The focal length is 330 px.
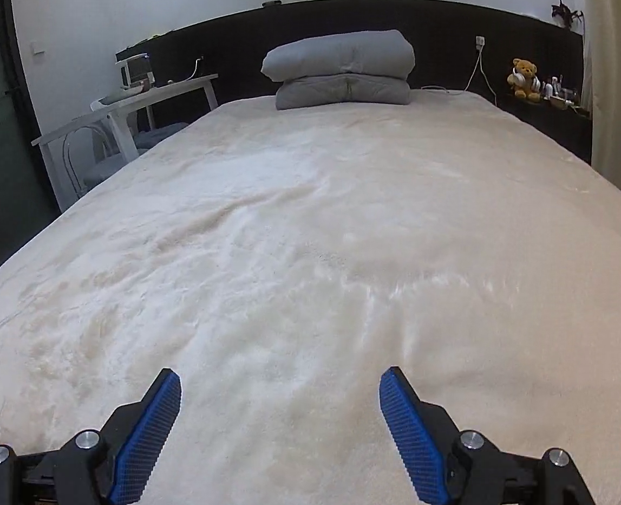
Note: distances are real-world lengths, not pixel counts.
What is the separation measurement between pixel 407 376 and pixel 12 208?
5.654 feet

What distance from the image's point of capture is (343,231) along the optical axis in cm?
42.8

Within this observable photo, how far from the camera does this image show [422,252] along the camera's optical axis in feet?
1.24

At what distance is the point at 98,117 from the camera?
1014 mm

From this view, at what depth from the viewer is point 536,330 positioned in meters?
0.26

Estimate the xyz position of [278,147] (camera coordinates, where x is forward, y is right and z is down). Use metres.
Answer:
(0.826, -0.078, -0.273)

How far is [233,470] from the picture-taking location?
0.20 metres

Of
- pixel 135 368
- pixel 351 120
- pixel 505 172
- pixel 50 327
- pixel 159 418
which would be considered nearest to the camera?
pixel 159 418

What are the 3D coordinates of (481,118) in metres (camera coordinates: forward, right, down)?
(1.014, 0.619, -0.490)

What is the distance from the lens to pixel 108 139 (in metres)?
1.58

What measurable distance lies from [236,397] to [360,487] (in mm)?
124

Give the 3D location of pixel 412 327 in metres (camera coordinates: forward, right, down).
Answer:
(0.285, 0.093, 0.065)

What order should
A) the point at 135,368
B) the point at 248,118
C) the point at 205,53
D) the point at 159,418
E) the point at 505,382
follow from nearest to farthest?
the point at 159,418
the point at 505,382
the point at 135,368
the point at 248,118
the point at 205,53

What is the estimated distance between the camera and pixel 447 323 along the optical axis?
0.28 m

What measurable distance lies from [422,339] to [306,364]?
0.339ft

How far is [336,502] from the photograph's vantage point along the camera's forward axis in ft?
0.59

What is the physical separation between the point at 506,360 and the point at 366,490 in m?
0.16

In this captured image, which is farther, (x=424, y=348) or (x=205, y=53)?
(x=205, y=53)

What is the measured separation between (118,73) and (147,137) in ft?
2.07

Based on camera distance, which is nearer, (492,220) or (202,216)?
(492,220)

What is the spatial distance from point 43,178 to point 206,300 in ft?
5.23

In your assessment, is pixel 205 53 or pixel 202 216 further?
pixel 205 53

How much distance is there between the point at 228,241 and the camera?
439 millimetres
